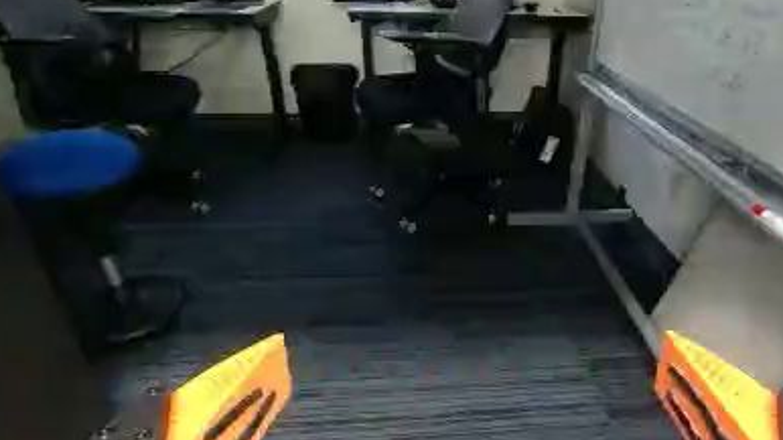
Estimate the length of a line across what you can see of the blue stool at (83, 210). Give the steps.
Real size ≈ 60.0 cm
Endpoints: (58, 129), (125, 342)
Apparent size = √((125 − 58)² + (342 − 129)²) = 223 px
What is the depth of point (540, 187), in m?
2.44
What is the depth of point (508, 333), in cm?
150.3
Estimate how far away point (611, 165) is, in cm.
230.6
